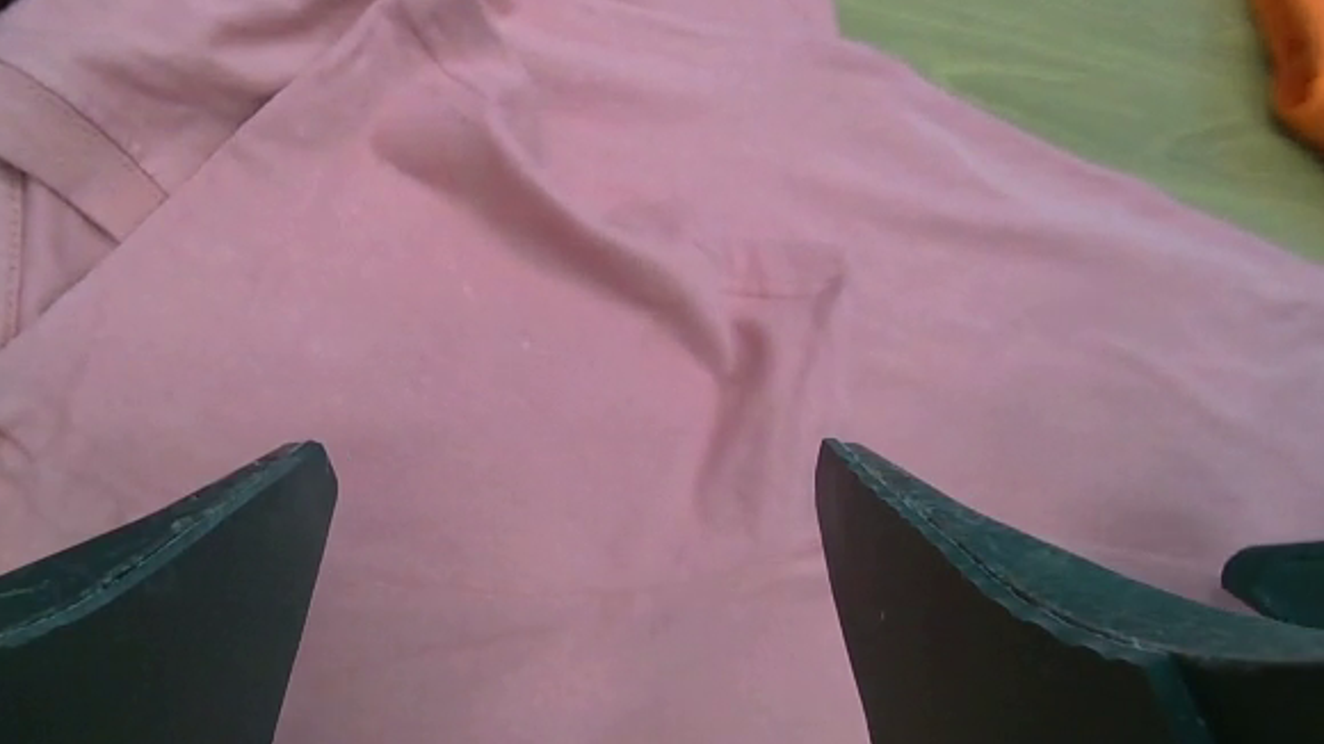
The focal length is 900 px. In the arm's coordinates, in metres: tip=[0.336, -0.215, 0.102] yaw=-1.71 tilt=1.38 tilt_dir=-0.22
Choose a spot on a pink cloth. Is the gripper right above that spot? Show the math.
Pink cloth: pixel (544, 215)
Going straight down, the gripper lands at: (453, 578)
Offset right in the picture ≈ 0.019 m
Offset up in the picture ≈ 0.112 m
Picture right, in the arm's axes = (cos(yaw), sin(yaw)) = (cos(-1.71), sin(-1.71)) = (-0.139, -0.990)
Picture up, in the arm's axes = (-sin(yaw), cos(yaw)) = (0.990, -0.139)
Move = offset right × picture right + offset up × picture up = 0.019 × (-0.139, -0.990) + 0.112 × (0.990, -0.139) = (0.108, -0.034) m
Goal = tip + move = (0.336, -0.215) + (0.108, -0.034) = (0.444, -0.249) m
Length of the move = √(0.108² + (-0.034)²) = 0.113 m
Lined up (within 0.02 m)? 0.113 ≥ 0.02, so no
